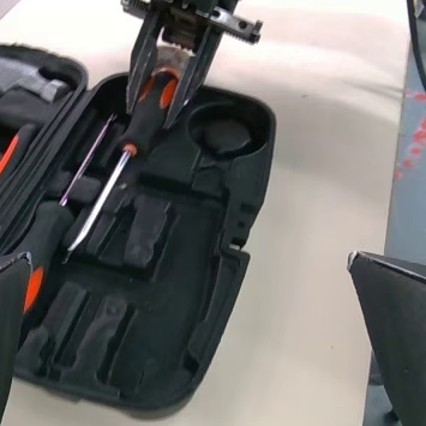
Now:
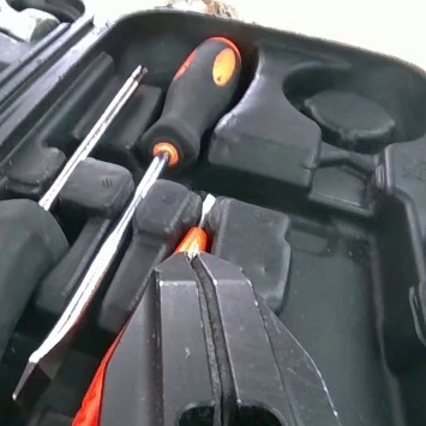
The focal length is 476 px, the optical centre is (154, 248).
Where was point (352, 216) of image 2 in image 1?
[210, 197]
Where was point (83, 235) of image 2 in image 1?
[80, 214]
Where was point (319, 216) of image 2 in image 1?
[197, 196]
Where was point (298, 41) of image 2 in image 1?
[204, 89]
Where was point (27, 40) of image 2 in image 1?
[51, 102]
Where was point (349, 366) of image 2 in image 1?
[192, 265]
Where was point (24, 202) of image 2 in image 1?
[54, 203]
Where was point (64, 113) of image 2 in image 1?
[71, 151]
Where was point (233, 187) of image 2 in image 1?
[155, 184]
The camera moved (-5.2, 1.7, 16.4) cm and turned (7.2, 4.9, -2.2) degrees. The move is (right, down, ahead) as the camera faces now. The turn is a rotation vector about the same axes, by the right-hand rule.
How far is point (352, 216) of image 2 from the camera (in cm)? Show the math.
Same point in image 1: (210, 197)
Lens distortion: small
Without the rotation = (210, 197) rotated by (-7.2, -4.9, 2.2) degrees = (170, 259)
Shift in x = 170 - 352 = -182 px
Pixels from centre = 170 - 154 = 16 px
Depth = (focal length · move right - pixels from centre · move ahead) / shift = (476 · (-5.2) - 16 · 16.4) / (-182) = (-2475.2 - 262.4) / (-182) = -2737.6 / (-182) = 15.0 cm
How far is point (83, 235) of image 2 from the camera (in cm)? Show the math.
Same point in image 1: (80, 214)
Lens distortion: small
Without the rotation = (80, 214) rotated by (-7.2, -4.9, 2.2) degrees = (38, 270)
Shift in x = 38 - 83 = -45 px
Pixels from centre = 38 - 154 = -116 px
Depth = (focal length · move right - pixels from centre · move ahead) / shift = (476 · (-5.2) - (-116) · 16.4) / (-45) = (-2475.2 - (-1902.4)) / (-45) = -572.8 / (-45) = 12.7 cm
